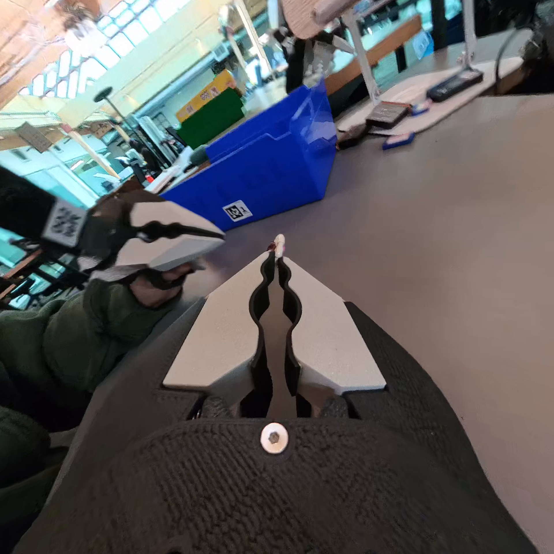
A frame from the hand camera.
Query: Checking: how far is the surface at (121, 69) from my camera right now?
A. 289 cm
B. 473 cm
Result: B.
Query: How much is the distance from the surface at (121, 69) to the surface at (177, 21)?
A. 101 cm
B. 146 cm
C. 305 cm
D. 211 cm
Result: B.
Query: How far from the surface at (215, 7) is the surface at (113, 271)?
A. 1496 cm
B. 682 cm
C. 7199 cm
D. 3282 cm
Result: B.
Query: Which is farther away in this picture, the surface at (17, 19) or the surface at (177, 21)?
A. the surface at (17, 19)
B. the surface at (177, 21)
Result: B.
